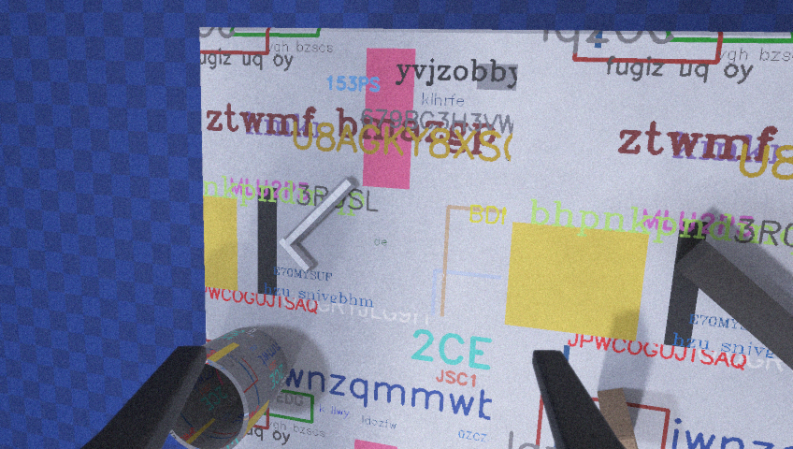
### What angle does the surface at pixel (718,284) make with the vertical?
90°

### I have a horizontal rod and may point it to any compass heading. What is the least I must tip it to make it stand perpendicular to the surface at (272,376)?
4°

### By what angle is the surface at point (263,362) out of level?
86°

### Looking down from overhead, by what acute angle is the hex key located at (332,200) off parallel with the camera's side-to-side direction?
44°

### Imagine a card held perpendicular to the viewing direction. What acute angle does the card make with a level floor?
18°

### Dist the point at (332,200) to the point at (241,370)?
104mm

